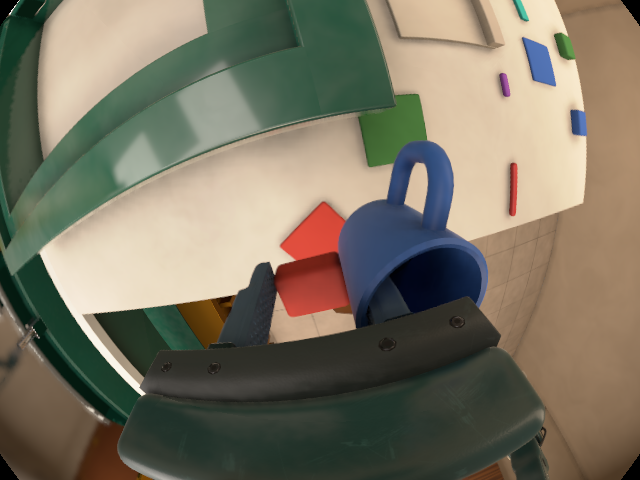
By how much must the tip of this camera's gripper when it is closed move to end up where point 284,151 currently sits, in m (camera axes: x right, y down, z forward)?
(-0.029, -0.103, 0.062)

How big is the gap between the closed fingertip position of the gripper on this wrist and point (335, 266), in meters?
0.019

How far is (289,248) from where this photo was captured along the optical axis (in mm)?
248

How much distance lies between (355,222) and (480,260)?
71 millimetres

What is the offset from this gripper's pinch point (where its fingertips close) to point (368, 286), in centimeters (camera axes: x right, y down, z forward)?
(2.3, 0.0, -6.9)

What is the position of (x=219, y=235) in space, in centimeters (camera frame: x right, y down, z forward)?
(-11.3, -0.5, 24.5)

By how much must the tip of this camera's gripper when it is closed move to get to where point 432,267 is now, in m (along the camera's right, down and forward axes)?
(0.077, 0.001, -0.017)

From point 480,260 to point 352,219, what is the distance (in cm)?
7.7

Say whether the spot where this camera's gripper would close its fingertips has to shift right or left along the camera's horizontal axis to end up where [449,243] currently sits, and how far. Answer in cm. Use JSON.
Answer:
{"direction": "right", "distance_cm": 5.3}

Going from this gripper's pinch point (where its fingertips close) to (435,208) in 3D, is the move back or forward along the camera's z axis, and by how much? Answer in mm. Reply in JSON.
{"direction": "back", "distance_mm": 70}

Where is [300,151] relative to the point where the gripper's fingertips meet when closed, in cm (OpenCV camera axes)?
(-1.3, -10.3, 6.3)

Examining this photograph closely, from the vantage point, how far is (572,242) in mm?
1044

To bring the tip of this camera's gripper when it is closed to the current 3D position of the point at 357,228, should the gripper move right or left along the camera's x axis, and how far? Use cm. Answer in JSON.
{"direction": "right", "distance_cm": 2.6}

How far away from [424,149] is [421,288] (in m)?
0.088

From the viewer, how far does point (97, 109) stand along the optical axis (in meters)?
0.094

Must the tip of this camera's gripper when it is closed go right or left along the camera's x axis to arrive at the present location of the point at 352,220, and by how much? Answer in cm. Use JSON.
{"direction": "right", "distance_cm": 2.5}

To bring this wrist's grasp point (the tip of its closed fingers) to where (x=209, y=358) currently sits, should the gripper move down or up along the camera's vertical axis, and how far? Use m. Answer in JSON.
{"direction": "down", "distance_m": 0.021}

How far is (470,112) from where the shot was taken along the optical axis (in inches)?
7.79

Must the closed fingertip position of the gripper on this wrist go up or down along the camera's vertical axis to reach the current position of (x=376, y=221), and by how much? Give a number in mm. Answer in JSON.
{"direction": "up", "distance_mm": 26}

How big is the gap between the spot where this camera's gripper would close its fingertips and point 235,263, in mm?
143
